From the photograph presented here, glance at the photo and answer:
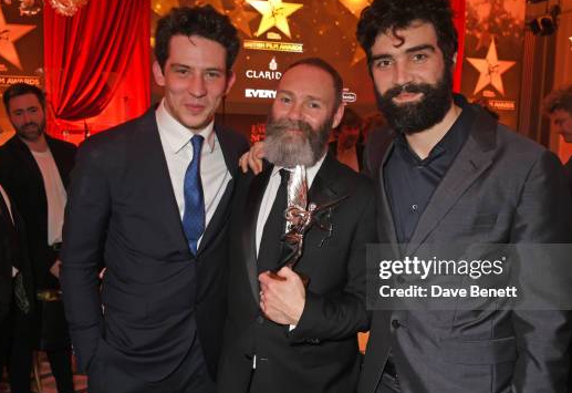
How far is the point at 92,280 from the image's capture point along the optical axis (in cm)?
227

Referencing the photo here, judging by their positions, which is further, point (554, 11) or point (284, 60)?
point (554, 11)

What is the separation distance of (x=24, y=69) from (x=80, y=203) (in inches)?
263

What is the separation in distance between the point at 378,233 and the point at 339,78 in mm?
759

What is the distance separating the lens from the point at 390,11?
1924 millimetres

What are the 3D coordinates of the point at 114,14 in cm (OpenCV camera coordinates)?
(-251, -266, 818)

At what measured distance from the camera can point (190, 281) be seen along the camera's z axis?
7.14 ft

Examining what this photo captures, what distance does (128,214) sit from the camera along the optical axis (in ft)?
7.17

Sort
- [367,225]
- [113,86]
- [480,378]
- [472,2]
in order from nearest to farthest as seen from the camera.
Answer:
[480,378] → [367,225] → [113,86] → [472,2]

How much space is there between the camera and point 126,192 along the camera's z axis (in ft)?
7.13

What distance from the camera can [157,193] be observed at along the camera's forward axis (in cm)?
218

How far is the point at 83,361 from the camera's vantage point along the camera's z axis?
2.20 m

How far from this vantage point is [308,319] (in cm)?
186

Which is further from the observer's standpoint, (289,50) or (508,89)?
(508,89)

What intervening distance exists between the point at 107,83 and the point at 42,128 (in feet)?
13.3

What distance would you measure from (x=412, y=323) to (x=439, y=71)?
863 mm

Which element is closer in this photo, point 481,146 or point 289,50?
point 481,146

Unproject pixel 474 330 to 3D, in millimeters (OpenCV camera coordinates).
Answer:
(582, 414, 1681)

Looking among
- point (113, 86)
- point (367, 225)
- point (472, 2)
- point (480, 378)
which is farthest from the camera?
point (472, 2)

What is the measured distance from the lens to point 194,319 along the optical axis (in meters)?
2.21

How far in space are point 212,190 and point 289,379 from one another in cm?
82

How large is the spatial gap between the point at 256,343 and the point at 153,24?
7785mm

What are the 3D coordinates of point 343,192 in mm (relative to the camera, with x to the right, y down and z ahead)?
(216, -17, 2058)
